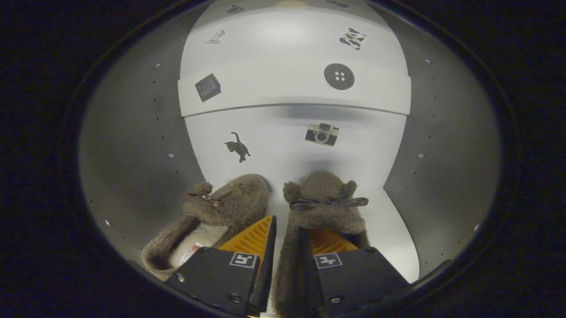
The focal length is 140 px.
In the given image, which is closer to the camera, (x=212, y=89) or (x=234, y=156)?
(x=212, y=89)

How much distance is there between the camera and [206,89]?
0.498ft

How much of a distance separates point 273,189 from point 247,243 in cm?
16.3

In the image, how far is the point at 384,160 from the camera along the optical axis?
0.200m

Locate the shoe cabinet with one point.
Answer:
(133, 145)

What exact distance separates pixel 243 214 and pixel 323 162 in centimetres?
13.7

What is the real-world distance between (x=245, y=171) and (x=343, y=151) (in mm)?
157

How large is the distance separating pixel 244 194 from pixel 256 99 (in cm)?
13.8

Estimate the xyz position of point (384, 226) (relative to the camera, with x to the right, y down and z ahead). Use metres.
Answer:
(0.154, 0.112, 0.169)

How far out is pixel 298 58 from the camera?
12.8cm

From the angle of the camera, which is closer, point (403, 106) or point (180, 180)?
point (403, 106)

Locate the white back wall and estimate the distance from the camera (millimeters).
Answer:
[283, 149], 203 millimeters

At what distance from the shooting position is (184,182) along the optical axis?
189 millimetres

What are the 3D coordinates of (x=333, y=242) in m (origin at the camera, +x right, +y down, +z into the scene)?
(0.034, 0.066, 0.088)

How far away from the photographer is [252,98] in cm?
16.1

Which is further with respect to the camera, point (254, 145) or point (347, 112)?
point (254, 145)

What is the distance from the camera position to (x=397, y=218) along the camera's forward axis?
171mm

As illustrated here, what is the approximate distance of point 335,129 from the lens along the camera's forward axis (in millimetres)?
179

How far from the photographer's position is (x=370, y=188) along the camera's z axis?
0.777 ft
